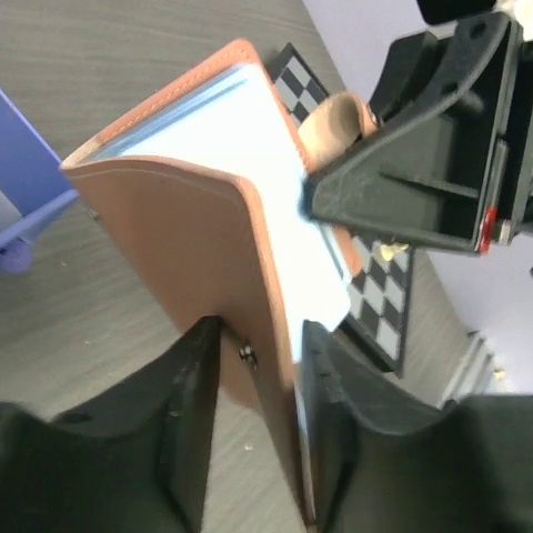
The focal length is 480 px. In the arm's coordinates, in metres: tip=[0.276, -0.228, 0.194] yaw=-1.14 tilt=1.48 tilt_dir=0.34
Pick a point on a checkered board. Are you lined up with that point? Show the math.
Checkered board: pixel (379, 291)
Spot straight below the gripper: (32, 433)
Gap right in the image ≈ 0.336 m
Gap up in the image ≈ 0.212 m
Image right, in the arm's axes = (cos(yaw), sin(yaw)) = (cos(-1.14), sin(-1.14)) = (0.418, -0.909)
Image up, in the arm's axes = (-sin(yaw), cos(yaw)) = (0.909, 0.418)
Move = gap right × image right + gap up × image up = 0.336 × (0.418, -0.909) + 0.212 × (0.909, 0.418) = (0.333, -0.217) m
Goal = tip + move = (0.276, -0.228) + (0.333, -0.217) = (0.609, -0.445) m
Distance to move = √(0.333² + (-0.217)²) = 0.397 m
Lined up (within 0.02 m)? 0.397 ≥ 0.02, so no
